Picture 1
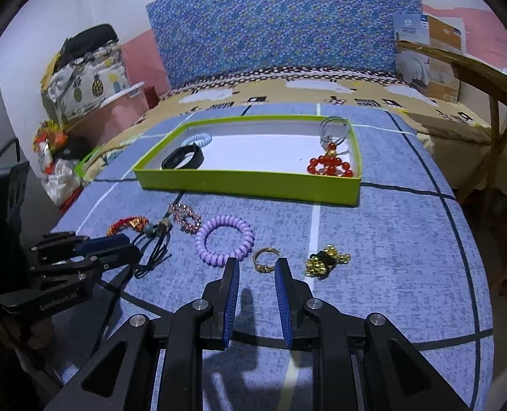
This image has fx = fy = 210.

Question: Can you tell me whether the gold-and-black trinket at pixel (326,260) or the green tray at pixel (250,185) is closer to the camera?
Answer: The gold-and-black trinket

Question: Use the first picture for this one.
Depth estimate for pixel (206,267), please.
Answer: 16.2 cm

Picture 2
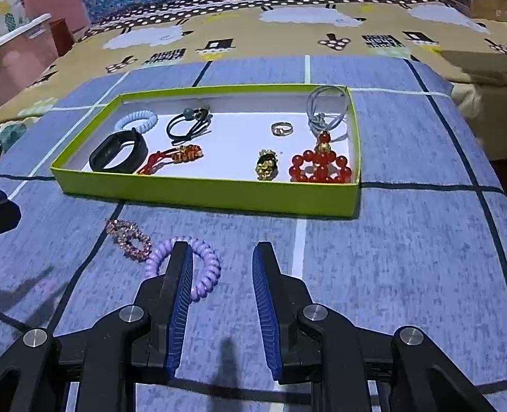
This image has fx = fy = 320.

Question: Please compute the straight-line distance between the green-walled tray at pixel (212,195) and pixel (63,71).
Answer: 88.5 cm

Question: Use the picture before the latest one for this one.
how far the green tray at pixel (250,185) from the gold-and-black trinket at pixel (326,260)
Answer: 10.4 cm

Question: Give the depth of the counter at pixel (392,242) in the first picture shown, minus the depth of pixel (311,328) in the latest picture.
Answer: 6.9 cm

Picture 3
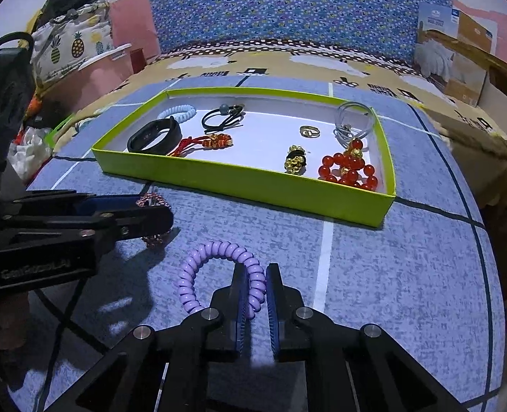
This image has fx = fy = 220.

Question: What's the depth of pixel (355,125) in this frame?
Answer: 23.0 cm

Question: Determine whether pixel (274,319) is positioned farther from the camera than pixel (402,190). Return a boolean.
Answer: False

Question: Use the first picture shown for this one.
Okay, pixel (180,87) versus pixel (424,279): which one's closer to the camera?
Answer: Pixel (424,279)

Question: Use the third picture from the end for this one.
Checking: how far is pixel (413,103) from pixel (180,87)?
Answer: 145.9 cm

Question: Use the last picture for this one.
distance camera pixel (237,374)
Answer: 8.8 cm

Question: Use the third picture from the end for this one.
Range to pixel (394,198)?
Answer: 18.1 cm

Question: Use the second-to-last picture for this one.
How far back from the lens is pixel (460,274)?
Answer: 18.1 cm

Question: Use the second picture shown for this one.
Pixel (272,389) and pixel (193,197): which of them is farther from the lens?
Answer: Pixel (193,197)

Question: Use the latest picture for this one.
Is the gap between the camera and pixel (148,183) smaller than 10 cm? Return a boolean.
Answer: False

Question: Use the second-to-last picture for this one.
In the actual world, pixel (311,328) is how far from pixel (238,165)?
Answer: 21.9 cm

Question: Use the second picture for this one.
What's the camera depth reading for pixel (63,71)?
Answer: 79.9 cm

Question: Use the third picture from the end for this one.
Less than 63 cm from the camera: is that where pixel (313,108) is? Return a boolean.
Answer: True

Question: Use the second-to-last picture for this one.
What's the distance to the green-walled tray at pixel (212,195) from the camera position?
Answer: 23.9 cm

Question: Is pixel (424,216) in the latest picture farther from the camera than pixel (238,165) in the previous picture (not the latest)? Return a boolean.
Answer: False

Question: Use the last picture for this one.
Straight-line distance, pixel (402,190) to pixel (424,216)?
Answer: 3.1 cm

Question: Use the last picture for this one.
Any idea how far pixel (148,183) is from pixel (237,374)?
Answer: 16.8 cm

